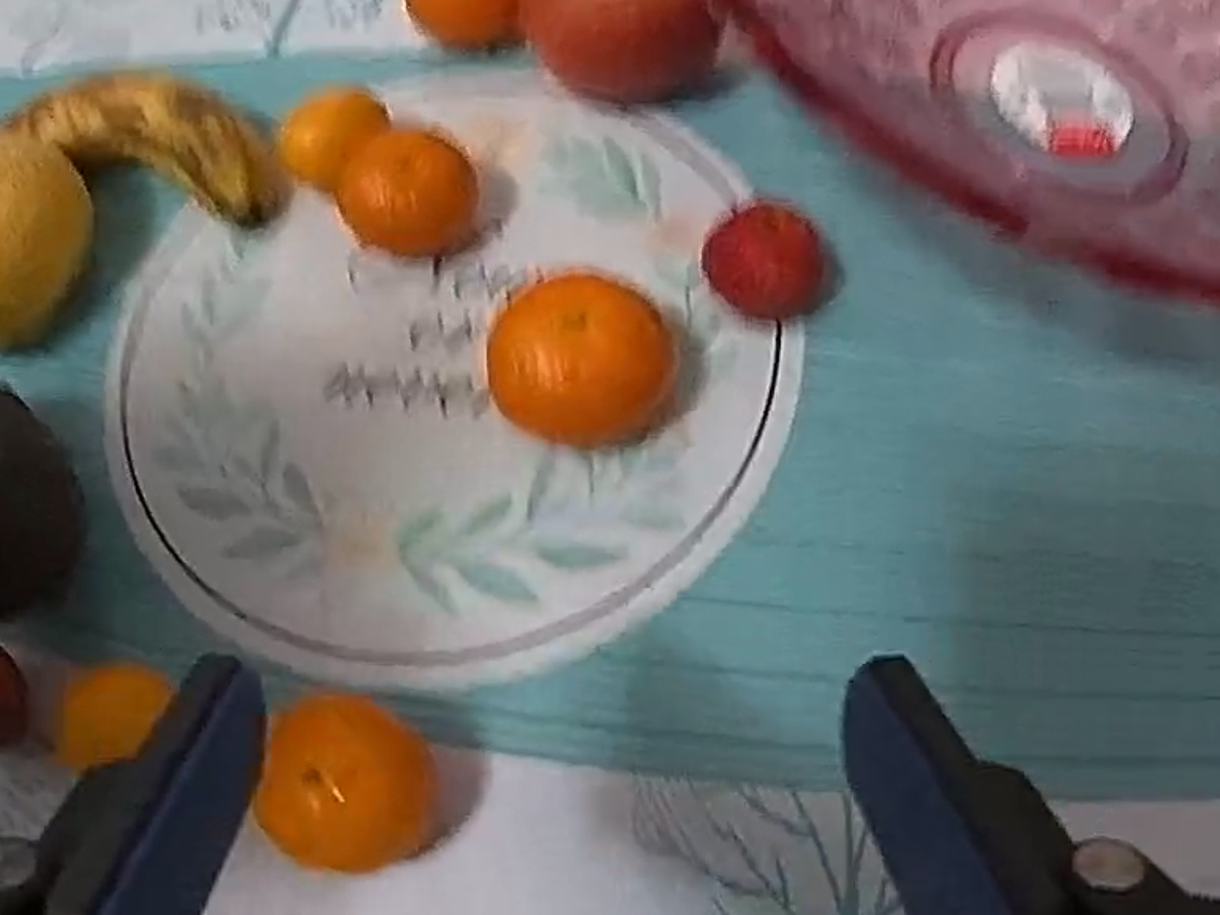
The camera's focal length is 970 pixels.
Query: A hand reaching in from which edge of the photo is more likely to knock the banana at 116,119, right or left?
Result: left
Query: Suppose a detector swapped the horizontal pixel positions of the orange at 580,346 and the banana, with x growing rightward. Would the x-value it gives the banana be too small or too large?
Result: too large
